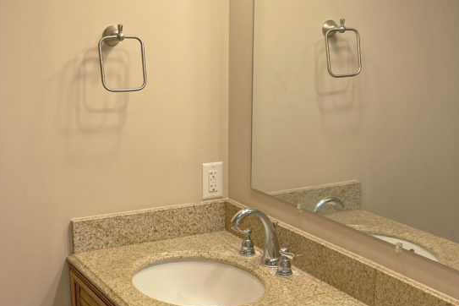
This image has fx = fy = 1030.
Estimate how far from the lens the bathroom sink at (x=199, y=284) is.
119.4 inches

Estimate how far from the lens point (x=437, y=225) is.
97.4 inches

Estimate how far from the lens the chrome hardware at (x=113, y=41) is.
115.8 inches

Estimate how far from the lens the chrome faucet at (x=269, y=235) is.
114.4 inches

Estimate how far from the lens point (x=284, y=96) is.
116.4 inches

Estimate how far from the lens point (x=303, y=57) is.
113.0 inches

